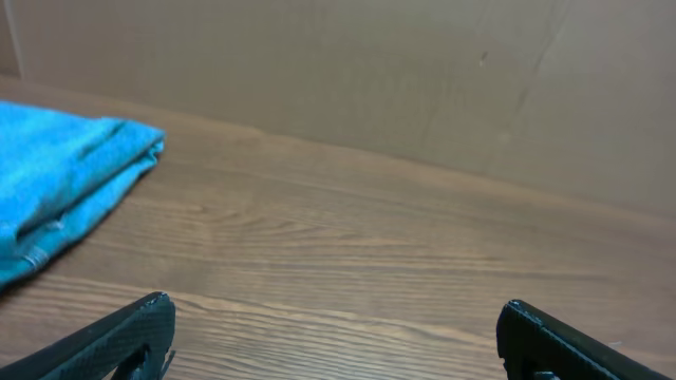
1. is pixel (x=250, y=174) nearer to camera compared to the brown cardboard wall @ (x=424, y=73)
Yes
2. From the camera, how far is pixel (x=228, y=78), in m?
0.558
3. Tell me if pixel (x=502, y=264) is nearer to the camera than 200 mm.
No
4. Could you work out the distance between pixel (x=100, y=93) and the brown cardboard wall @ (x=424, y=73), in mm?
534
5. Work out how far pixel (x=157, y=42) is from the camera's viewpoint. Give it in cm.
52.5
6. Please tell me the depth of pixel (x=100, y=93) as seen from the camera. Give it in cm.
55.7
